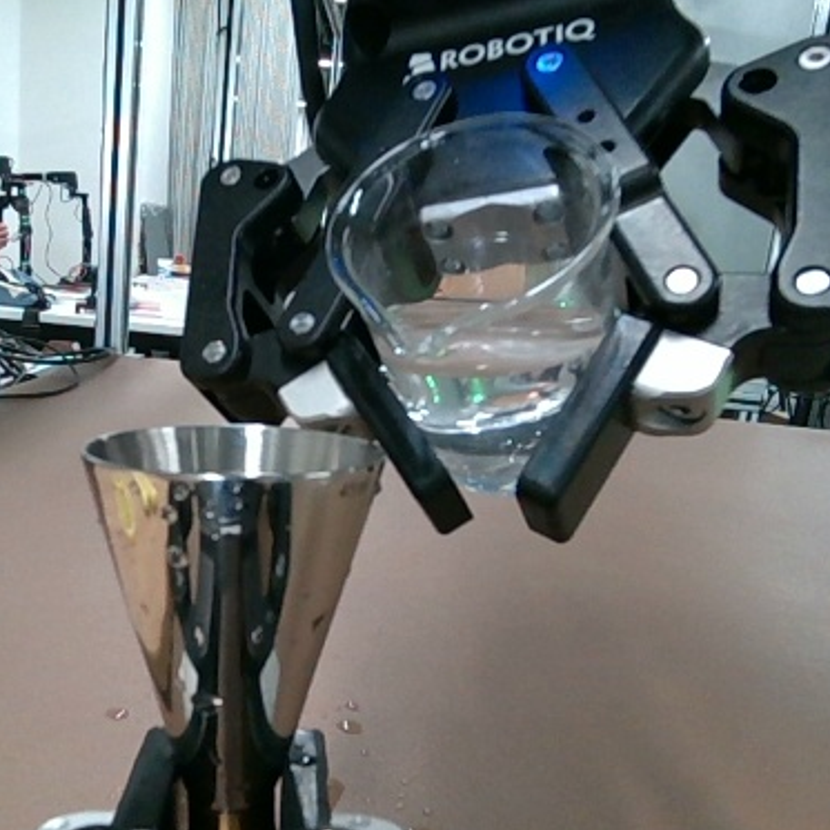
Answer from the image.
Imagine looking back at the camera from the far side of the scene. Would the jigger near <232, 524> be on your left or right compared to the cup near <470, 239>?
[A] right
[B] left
[A]
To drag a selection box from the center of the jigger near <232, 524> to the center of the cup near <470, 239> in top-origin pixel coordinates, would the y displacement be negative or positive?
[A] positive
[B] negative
[B]
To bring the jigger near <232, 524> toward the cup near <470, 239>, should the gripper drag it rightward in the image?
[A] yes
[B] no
[A]
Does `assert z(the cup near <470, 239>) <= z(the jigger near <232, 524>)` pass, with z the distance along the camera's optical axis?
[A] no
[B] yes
[A]
